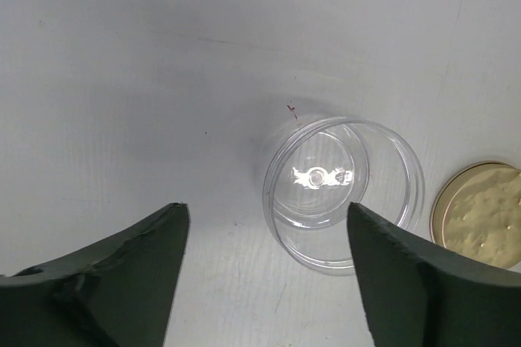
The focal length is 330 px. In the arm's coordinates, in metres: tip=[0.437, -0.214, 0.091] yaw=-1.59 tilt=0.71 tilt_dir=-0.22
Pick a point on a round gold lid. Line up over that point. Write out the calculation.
Round gold lid: pixel (487, 215)
Spot straight below the gripper: (250, 181)
Error right in the image ≈ 0.167 m
Error up in the image ≈ -0.025 m
Image right, in the arm's axes = (cos(yaw), sin(yaw)) = (cos(-1.59), sin(-1.59)) = (-0.019, -1.000)
Image up, in the arm's axes = (-sin(yaw), cos(yaw)) = (1.000, -0.019)
Move = error right · image right + error up · image up = 0.167 · (-0.019, -1.000) + (-0.025) · (1.000, -0.019) = (-0.028, -0.167) m
New position = tip + move = (0.437, -0.214) + (-0.028, -0.167) = (0.409, -0.381) m
Length of the move = √((-0.028)² + (-0.167)²) = 0.169 m
Already lined up (within 0.02 m)? 0.169 ≥ 0.02, so no
